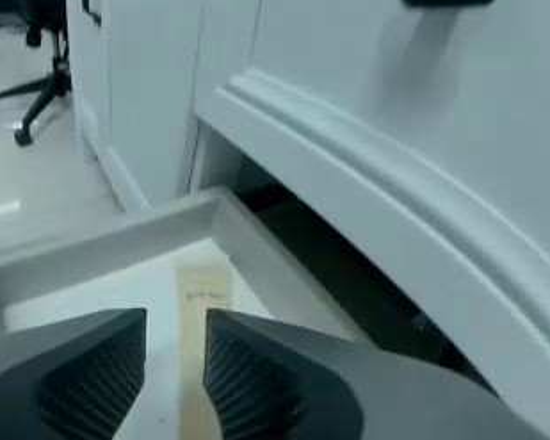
[request] Tell me how far into the scene pixel (241, 403) sits, measured from the camera.
[reply] about 99 millimeters
[request] Would you say the drawer at (82, 246) is behind pixel (419, 186), depth-wise, from the camera's view? True or false?
[reply] true
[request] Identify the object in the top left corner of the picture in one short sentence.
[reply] It is the wheeled base of a black office chair.
[request] What's the front-to-back distance from pixel (251, 89) to pixel (68, 24), relative to the camera?
[reply] about 277 millimeters
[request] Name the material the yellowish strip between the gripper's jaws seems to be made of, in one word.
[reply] Paper
[request] Please report the distance between the lens and pixel (146, 175).
[reply] about 299 millimeters
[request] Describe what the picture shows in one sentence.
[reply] A gripper with two dark, ridged jaws reaches into an open white drawer holding a yellowish strip, beside white cabinets with a black chair in the background.
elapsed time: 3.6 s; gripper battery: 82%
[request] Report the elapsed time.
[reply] 3.6 s
